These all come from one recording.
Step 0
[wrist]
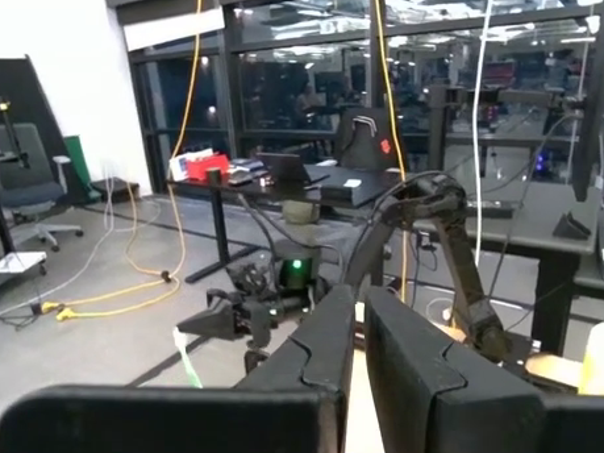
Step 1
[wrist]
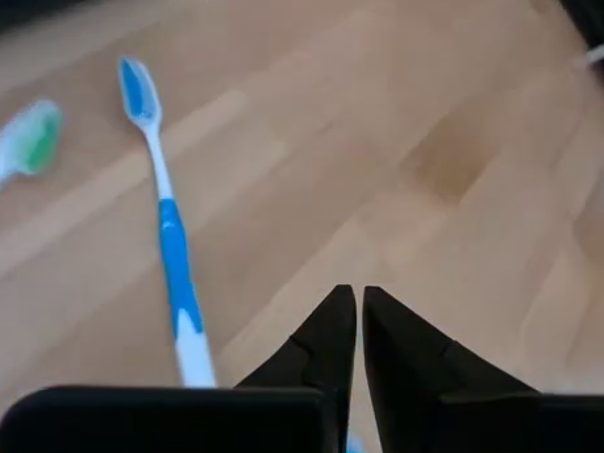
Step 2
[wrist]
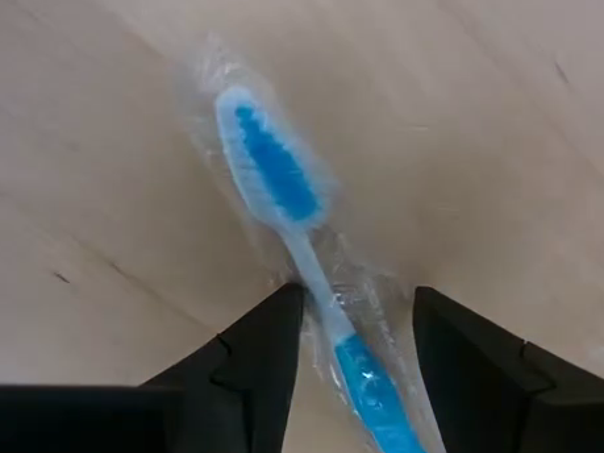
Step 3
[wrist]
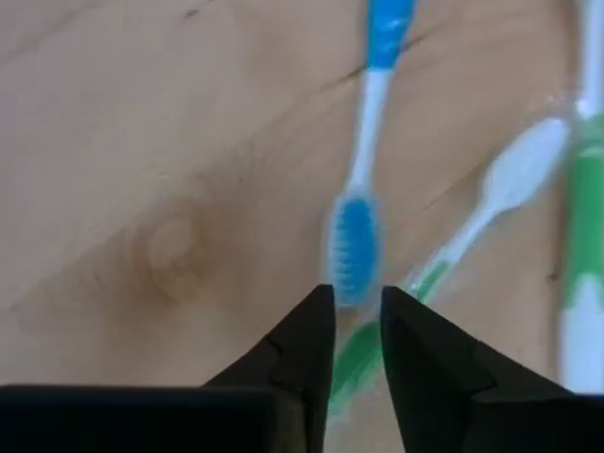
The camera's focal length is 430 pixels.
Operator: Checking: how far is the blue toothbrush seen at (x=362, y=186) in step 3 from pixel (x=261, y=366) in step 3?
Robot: 0.07 m.
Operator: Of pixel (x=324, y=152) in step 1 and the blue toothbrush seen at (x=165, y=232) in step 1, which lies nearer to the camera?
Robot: The blue toothbrush seen at (x=165, y=232) in step 1.
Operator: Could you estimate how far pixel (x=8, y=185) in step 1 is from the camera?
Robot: 0.17 m.
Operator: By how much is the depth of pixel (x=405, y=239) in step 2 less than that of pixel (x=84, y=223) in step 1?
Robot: 0.07 m.
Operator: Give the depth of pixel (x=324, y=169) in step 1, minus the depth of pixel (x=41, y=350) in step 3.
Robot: 0.12 m.
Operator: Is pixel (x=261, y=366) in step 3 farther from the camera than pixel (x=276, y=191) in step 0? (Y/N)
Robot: N.
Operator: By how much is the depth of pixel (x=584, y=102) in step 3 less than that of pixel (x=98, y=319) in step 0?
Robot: 2.59 m.
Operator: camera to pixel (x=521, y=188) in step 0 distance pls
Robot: 1.39 m.
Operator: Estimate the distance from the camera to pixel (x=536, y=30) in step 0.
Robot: 3.10 m.
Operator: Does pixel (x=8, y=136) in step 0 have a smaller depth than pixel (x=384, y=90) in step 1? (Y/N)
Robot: N.
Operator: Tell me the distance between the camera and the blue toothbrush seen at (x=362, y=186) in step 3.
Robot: 0.12 m.
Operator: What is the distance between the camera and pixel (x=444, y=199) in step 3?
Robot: 0.13 m.
